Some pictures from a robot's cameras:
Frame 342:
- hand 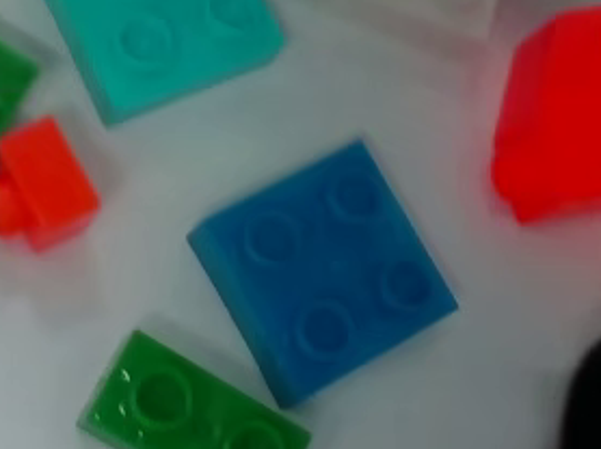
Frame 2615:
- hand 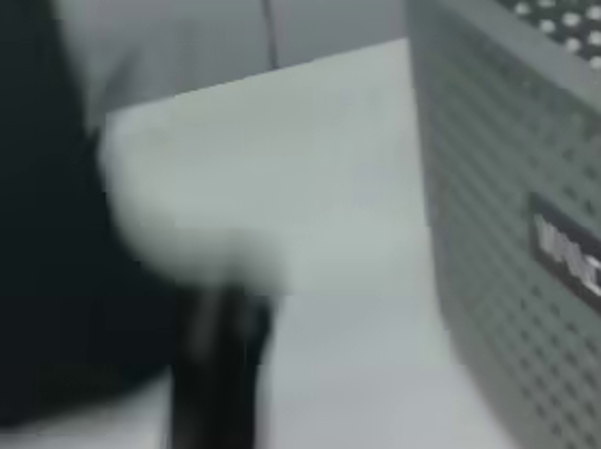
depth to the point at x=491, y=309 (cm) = 43
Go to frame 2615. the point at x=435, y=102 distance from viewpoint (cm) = 43
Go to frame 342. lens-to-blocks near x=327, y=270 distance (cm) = 21
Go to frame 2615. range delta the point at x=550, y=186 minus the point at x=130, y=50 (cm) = -48
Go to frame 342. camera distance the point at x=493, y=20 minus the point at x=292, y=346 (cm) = 3
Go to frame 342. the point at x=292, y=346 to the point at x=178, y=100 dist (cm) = 5
